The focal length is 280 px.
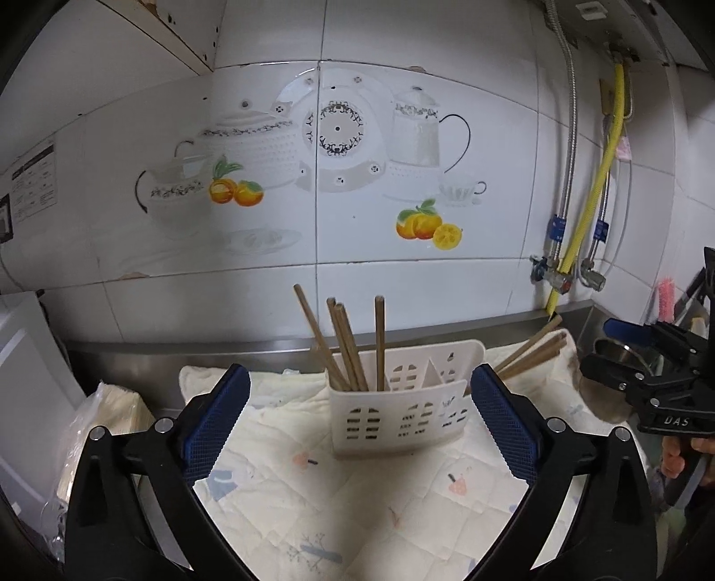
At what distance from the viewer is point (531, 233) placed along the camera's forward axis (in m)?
0.387

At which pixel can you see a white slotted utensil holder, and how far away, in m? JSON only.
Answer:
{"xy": [405, 405], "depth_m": 0.268}

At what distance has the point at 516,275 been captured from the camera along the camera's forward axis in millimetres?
418

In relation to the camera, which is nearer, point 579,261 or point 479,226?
point 479,226

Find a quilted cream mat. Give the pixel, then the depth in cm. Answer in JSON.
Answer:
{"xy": [358, 501], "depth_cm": 25.8}

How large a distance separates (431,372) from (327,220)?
22.6cm

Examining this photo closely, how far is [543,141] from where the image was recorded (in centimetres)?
31.7

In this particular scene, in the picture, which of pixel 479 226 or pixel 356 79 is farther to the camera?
pixel 479 226

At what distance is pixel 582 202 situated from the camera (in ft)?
1.239

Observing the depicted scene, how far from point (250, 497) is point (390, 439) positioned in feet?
0.633

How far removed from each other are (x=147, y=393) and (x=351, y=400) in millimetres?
354

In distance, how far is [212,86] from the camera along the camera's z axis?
21.1 cm

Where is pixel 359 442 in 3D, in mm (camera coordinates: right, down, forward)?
(0, 187, 300)

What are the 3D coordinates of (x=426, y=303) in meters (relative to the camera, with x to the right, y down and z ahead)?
(0.097, 0.021, 0.398)

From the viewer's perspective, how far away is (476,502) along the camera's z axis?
0.243 m

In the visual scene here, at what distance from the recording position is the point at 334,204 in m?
0.308

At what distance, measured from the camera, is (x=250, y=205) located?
28.6 centimetres

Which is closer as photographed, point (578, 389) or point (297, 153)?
point (297, 153)

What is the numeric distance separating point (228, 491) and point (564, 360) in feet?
2.153
